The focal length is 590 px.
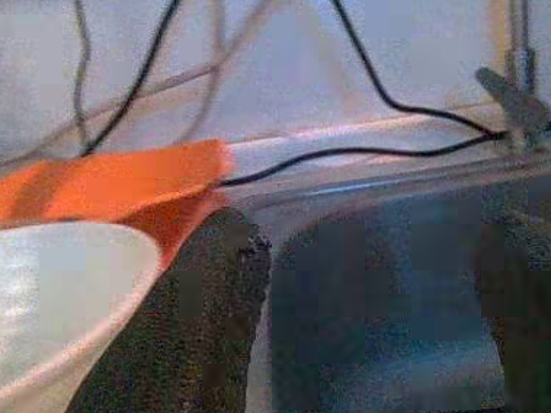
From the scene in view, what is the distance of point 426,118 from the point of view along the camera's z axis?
0.534m

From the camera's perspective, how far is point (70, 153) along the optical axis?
0.532m

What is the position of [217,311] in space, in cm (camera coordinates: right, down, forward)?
(-0.7, 1.3, 7.5)

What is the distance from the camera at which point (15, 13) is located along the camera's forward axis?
513 millimetres

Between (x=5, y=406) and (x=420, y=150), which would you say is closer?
(x=5, y=406)

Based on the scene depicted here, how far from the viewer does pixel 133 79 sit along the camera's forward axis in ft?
1.689

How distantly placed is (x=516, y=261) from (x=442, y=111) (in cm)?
44.9

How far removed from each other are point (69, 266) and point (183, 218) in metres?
0.107

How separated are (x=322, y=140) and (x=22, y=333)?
364 mm

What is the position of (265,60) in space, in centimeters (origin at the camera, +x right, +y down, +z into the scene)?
(-0.8, -13.0, 52.3)

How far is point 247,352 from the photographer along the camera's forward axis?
0.085 m

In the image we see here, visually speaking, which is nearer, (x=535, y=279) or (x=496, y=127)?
(x=535, y=279)

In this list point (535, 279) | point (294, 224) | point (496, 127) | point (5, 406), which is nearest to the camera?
point (535, 279)

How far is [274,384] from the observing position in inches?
10.17

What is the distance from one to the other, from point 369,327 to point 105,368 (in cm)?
42.6

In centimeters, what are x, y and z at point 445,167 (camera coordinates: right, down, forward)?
(14.6, -3.3, 49.4)

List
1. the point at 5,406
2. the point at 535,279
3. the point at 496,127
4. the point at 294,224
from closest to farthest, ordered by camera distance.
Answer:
the point at 535,279 < the point at 5,406 < the point at 294,224 < the point at 496,127

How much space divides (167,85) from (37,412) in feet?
1.294

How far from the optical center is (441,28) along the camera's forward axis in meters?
0.517

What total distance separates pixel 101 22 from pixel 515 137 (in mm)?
369

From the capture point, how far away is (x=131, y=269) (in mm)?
216

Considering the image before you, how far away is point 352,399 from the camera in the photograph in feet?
1.501
